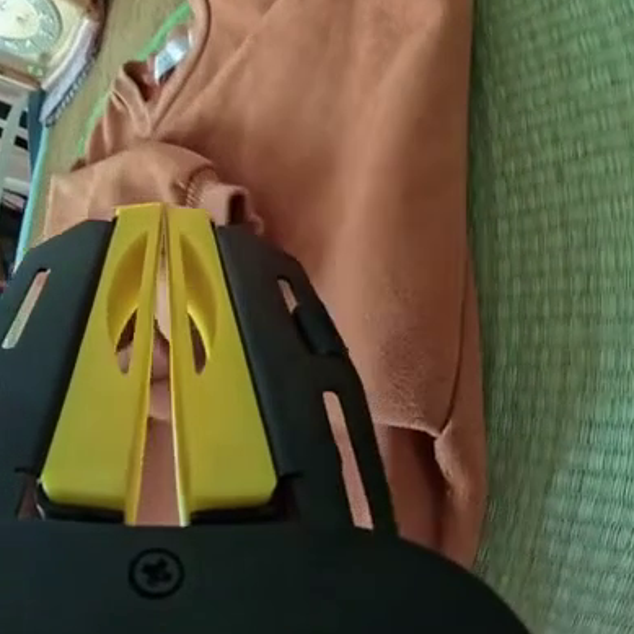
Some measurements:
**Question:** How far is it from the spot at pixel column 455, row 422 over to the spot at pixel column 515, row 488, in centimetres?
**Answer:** 3.7cm

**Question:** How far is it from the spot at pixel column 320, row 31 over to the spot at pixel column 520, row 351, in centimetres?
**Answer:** 17.6cm

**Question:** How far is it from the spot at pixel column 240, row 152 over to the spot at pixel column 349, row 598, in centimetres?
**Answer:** 24.8cm

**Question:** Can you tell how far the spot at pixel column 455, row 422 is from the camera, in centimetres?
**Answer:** 16.5cm

